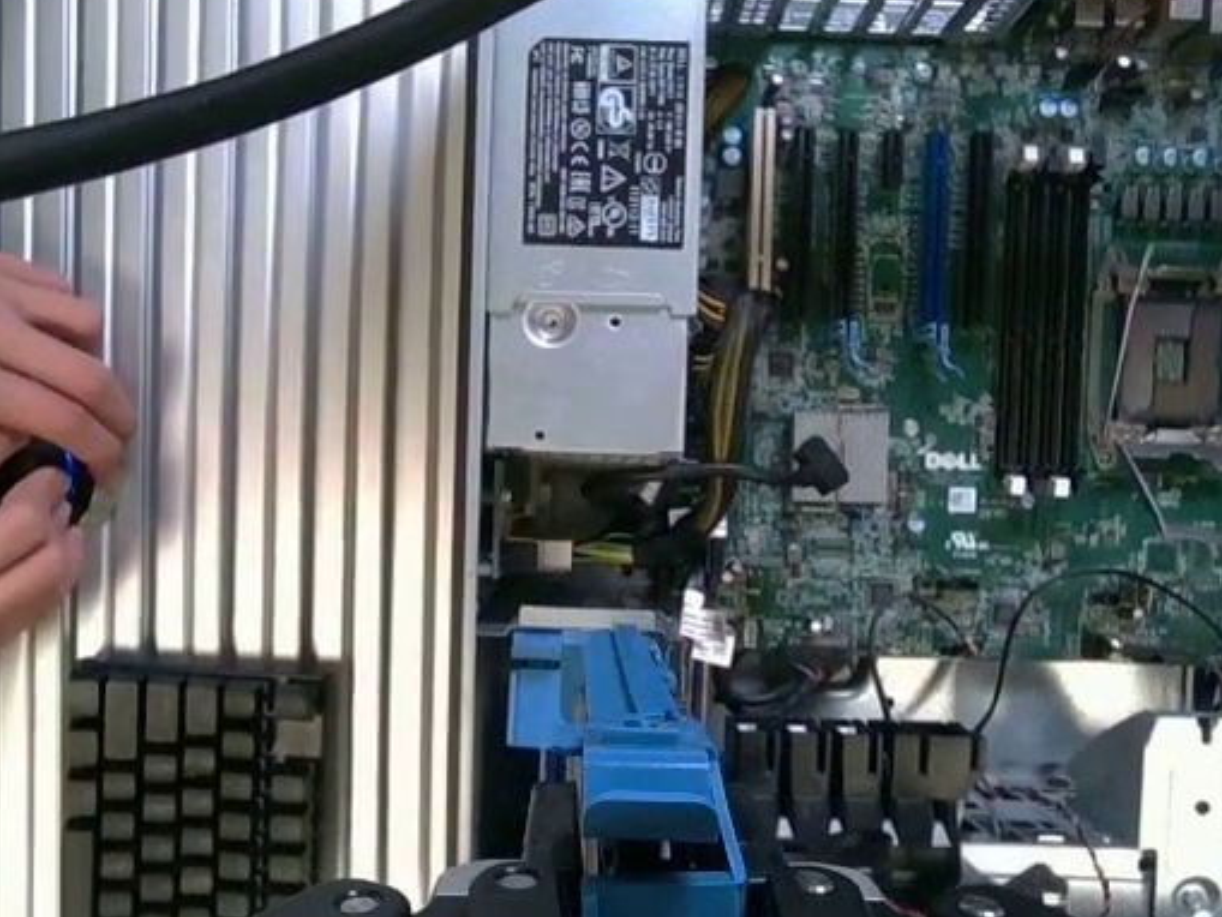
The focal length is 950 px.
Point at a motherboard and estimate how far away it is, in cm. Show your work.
Location: (1055, 241)
Edges: (1022, 32), (1022, 596)
Size in the image = 596 - 32 = 564 px
Actual size ≈ 26.4 cm
Depth = focal length × actual size / size in the image = 950 × 26.4 / 564 = 44.5 cm
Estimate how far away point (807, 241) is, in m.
0.43
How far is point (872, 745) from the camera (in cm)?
37.8
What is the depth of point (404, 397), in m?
0.47
